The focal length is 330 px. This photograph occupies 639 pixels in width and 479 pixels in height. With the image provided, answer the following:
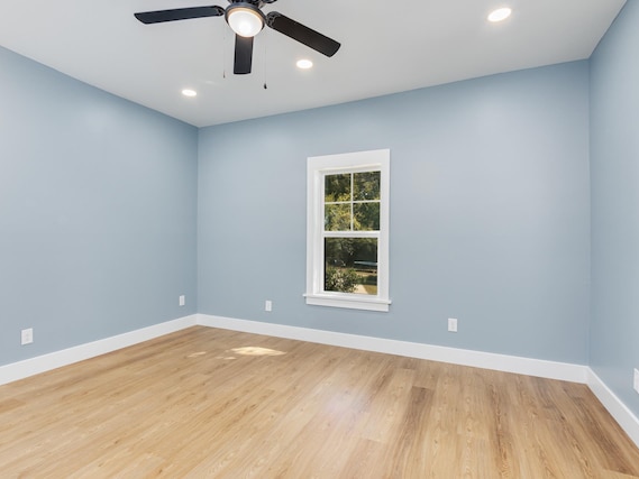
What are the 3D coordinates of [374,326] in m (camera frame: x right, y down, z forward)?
(0.60, 0.95, 3.53)

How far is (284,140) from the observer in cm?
404

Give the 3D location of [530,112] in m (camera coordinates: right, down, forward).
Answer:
(1.90, -1.14, 2.92)

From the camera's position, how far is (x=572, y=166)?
9.16ft

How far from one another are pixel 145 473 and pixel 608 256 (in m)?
3.25

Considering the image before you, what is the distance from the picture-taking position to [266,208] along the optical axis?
4143mm

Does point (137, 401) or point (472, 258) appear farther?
point (472, 258)

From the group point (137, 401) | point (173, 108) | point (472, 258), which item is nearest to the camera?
point (137, 401)

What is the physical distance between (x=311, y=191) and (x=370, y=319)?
161 cm

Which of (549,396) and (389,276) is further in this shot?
(389,276)

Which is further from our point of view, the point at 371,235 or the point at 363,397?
the point at 371,235

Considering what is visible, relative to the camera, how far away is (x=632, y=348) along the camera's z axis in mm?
1980

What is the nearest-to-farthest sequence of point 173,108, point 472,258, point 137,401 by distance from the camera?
1. point 137,401
2. point 472,258
3. point 173,108

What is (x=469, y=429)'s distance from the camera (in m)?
2.09

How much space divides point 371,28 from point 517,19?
1007 millimetres

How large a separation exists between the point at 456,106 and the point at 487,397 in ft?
8.58

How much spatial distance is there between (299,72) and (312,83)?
0.25 meters

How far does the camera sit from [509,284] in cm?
298

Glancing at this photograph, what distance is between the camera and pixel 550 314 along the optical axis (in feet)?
9.32

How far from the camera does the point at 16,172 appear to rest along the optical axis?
278 centimetres

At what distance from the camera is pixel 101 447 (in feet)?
6.26

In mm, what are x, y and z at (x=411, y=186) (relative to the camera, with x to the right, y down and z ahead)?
(957, -549, 3384)

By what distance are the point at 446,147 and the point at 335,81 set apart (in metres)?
1.27
